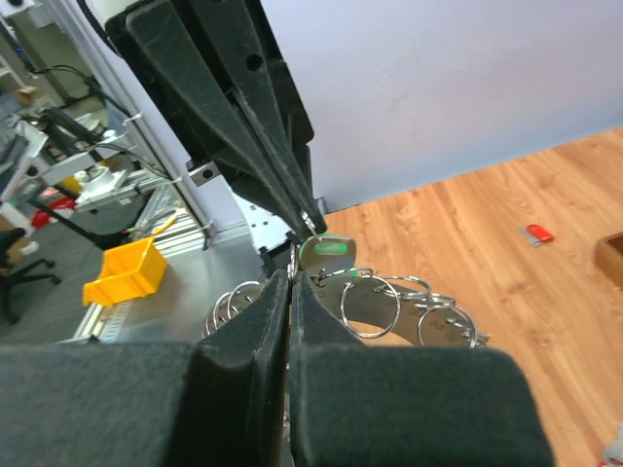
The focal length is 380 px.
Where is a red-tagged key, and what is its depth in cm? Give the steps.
Pixel: (537, 231)
Endpoints: (529, 224), (550, 241)
Size in pixels = √((550 - 529)² + (241 - 224)²) = 27 px
Actual size ≈ 4.4 cm
Depth = focal length × actual size / size in pixels = 380 × 4.4 / 27 = 61.9 cm
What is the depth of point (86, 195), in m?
1.39
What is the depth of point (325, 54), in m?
0.71
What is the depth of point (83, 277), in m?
2.65
